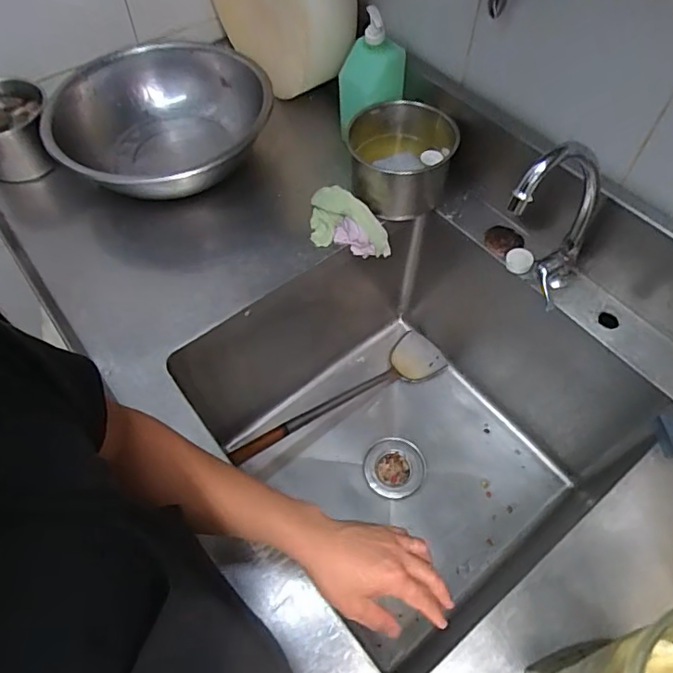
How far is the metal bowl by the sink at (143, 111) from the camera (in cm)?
92.2
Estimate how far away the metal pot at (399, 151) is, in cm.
86.9
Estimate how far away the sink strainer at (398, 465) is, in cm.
102.7
